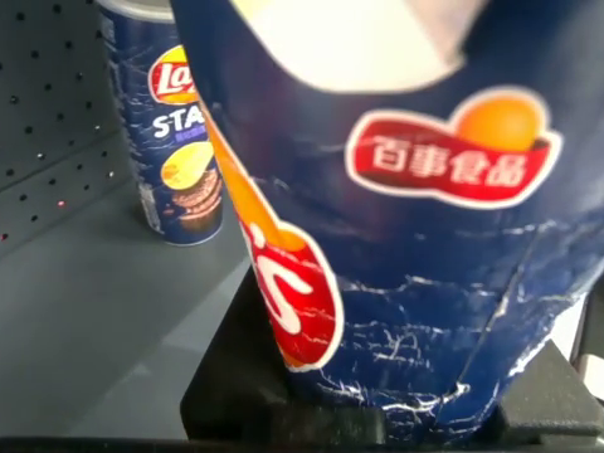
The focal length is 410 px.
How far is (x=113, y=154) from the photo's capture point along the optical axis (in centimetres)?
39.3

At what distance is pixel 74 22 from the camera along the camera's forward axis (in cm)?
30.9

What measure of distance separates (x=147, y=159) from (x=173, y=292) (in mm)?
108

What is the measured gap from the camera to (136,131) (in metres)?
0.29

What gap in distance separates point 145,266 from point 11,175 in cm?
11.5

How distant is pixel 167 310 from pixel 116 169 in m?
0.16

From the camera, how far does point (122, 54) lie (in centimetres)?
25.2

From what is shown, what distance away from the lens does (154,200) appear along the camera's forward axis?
0.34 metres

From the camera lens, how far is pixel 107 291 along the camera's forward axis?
0.34 m

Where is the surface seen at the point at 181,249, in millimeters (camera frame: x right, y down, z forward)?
(-104, 20, 373)

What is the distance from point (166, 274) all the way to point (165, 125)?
12.8cm

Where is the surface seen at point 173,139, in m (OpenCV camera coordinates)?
(-0.089, -0.061, 0.298)

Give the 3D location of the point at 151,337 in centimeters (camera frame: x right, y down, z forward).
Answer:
(-11.0, 8.2, 31.3)

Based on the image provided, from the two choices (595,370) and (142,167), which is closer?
(142,167)

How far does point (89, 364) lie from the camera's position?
0.29 m

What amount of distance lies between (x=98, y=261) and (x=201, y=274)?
0.276 ft

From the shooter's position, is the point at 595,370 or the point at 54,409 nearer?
the point at 54,409

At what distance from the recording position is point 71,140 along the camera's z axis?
0.35m

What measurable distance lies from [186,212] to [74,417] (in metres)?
0.16

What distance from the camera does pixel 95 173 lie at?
0.38 meters
